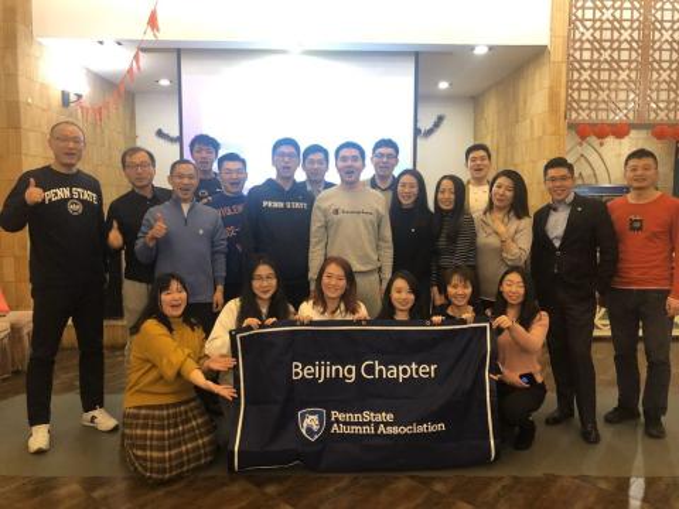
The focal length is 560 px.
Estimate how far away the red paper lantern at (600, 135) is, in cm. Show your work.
Opposite edges: (601, 123), (601, 144)
True size ≈ 20.0 cm
Apparent size = 144 - 123 = 21 px
Depth = focal length · true size / apparent size = 560 · 20.0 / 21 = 533.3 cm
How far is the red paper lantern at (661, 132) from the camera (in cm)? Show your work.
Opposite edges: (651, 132), (670, 132)
True size ≈ 18.4 cm
Apparent size = 670 - 651 = 19 px
Depth = focal length · true size / apparent size = 560 · 18.4 / 19 = 542.3 cm
